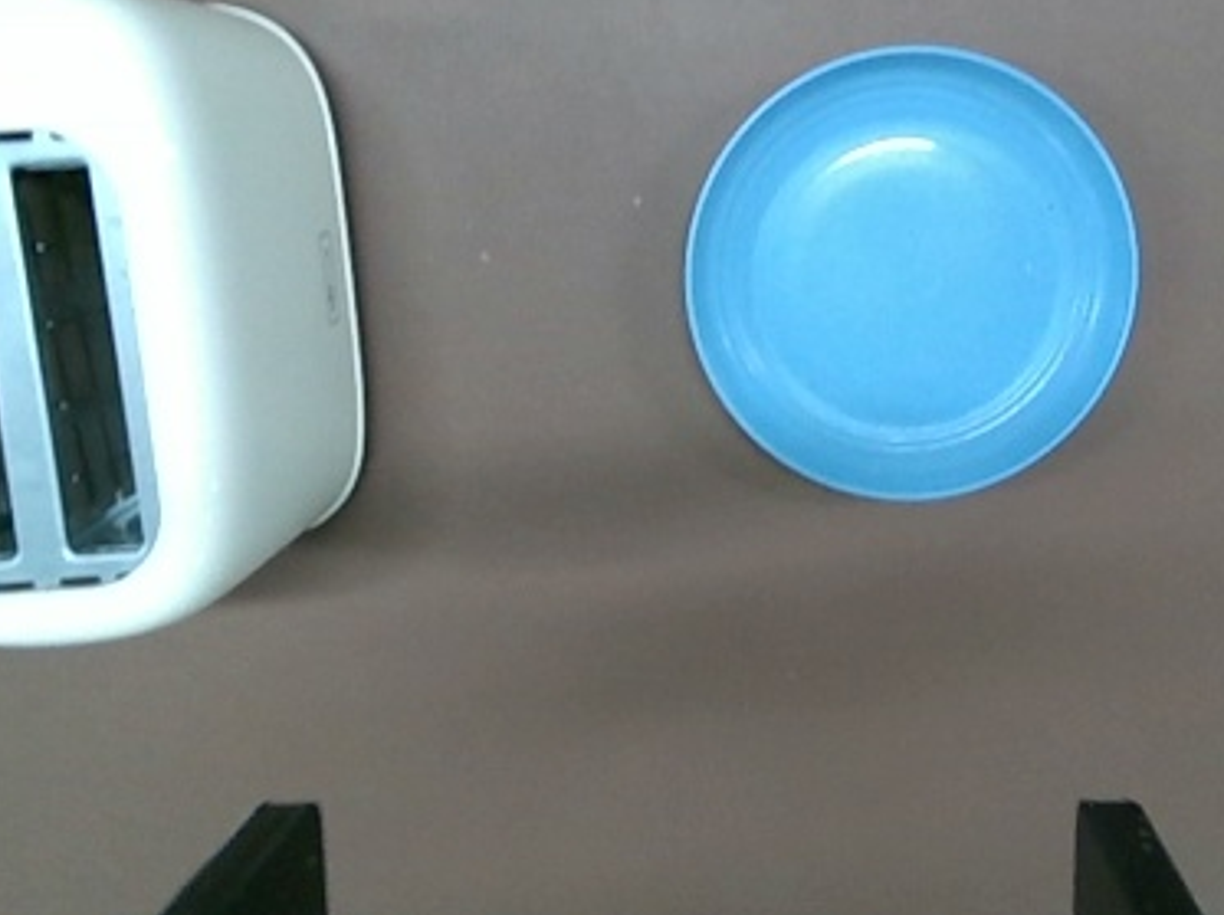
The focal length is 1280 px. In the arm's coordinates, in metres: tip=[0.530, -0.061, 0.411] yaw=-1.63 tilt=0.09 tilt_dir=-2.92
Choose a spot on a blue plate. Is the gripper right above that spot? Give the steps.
Blue plate: pixel (910, 244)
Going straight down, the gripper lands at: (737, 325)
Offset right in the image ≈ 0.078 m
Offset up in the image ≈ 0.034 m
Image right, in the arm's axes = (cos(yaw), sin(yaw)) = (cos(-1.63), sin(-1.63)) = (-0.059, -0.998)
Image up, in the arm's axes = (-sin(yaw), cos(yaw)) = (0.998, -0.059)
Move = offset right × image right + offset up × image up = 0.078 × (-0.059, -0.998) + 0.034 × (0.998, -0.059) = (0.029, -0.080) m
New position = tip + move = (0.530, -0.061) + (0.029, -0.080) = (0.559, -0.141) m
Distance to move = √(0.029² + (-0.080)²) = 0.085 m
Lined up (within 0.02 m)? 0.085 ≥ 0.02, so no
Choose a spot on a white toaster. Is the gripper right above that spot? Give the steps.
White toaster: pixel (63, 185)
Going straight down, the gripper lands at: (737, 325)
Offset right in the image ≈ -0.220 m
Offset up in the image ≈ 0.074 m
Image right, in the arm's axes = (cos(yaw), sin(yaw)) = (cos(-1.63), sin(-1.63)) = (-0.059, -0.998)
Image up, in the arm's axes = (-sin(yaw), cos(yaw)) = (0.998, -0.059)
Move = offset right × image right + offset up × image up = -0.220 × (-0.059, -0.998) + 0.074 × (0.998, -0.059) = (0.087, 0.215) m
New position = tip + move = (0.530, -0.061) + (0.087, 0.215) = (0.617, 0.154) m
Distance to move = √(0.087² + 0.215²) = 0.232 m
Lined up (within 0.02 m)? 0.232 ≥ 0.02, so no
